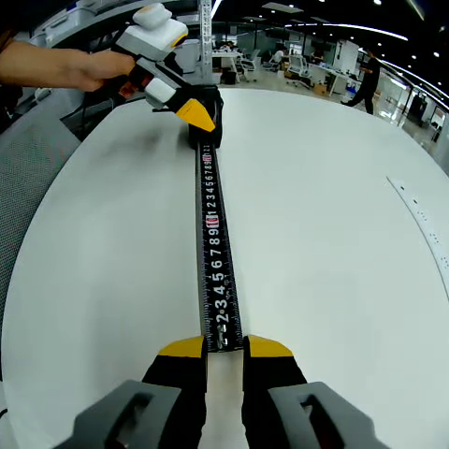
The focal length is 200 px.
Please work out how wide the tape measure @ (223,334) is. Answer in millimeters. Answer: 23 mm
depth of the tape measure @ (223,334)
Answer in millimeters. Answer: 108 mm
